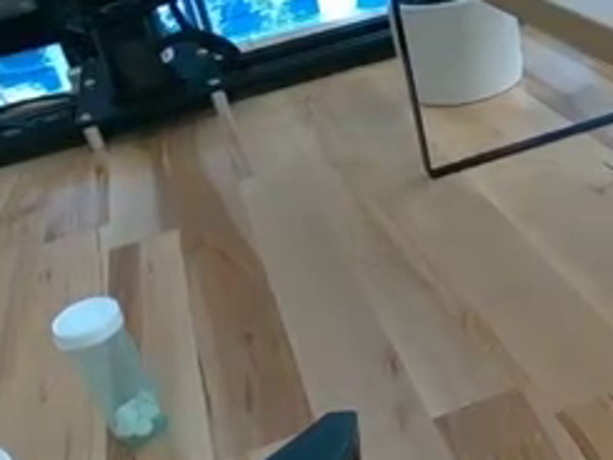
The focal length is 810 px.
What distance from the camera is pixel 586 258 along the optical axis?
38.5 cm

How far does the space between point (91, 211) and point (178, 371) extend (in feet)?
0.763

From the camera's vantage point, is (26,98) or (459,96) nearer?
(459,96)

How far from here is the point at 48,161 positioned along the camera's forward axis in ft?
2.328

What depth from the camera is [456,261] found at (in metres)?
0.415

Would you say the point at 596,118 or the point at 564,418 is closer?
the point at 564,418

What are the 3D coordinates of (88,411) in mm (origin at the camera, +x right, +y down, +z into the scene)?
(-98, 84, 386)

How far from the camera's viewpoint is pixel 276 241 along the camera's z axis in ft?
1.600

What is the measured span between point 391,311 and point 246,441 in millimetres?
97

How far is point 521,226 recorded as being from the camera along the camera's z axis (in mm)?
429

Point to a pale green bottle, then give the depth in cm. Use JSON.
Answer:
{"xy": [108, 366], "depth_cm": 33.4}

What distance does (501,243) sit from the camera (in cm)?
41.8

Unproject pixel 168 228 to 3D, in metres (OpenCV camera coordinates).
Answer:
(-0.085, 0.000, 0.540)

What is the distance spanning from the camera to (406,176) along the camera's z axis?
0.520 m

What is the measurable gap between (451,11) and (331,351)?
0.998ft

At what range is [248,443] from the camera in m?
0.335

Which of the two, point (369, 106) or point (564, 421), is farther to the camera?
point (369, 106)

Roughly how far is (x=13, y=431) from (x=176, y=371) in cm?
7.6
